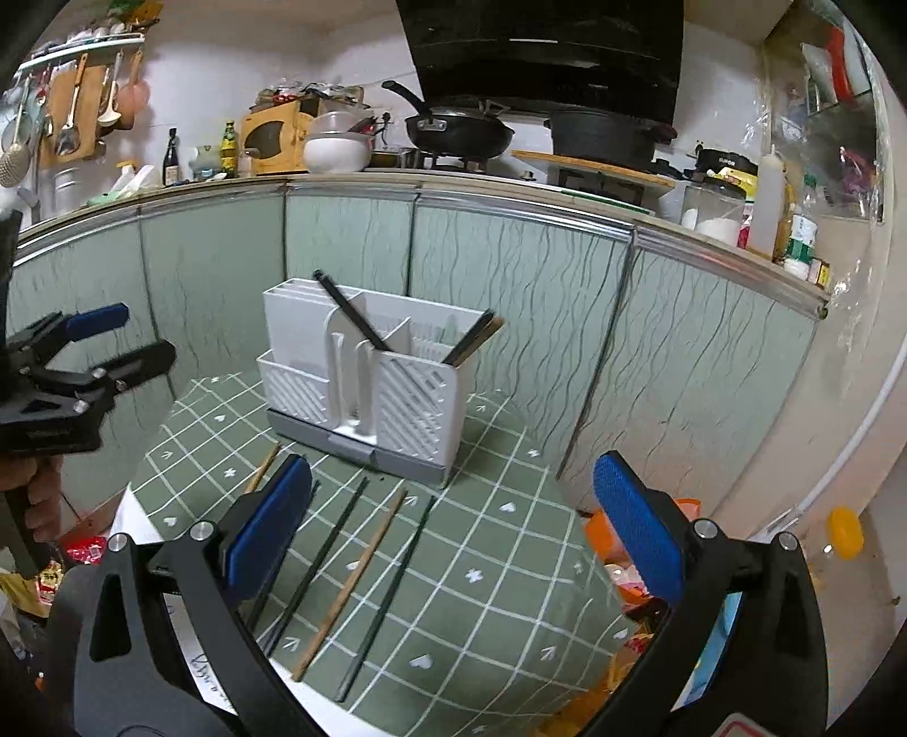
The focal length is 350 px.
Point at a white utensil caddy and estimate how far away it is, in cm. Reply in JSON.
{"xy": [391, 413], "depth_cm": 34.1}
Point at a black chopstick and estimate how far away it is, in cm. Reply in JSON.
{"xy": [389, 600], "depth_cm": 25.3}
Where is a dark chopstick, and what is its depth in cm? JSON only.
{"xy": [357, 318], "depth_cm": 28.3}
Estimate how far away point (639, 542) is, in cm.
7.6
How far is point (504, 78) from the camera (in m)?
0.868
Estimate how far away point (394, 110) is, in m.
1.172
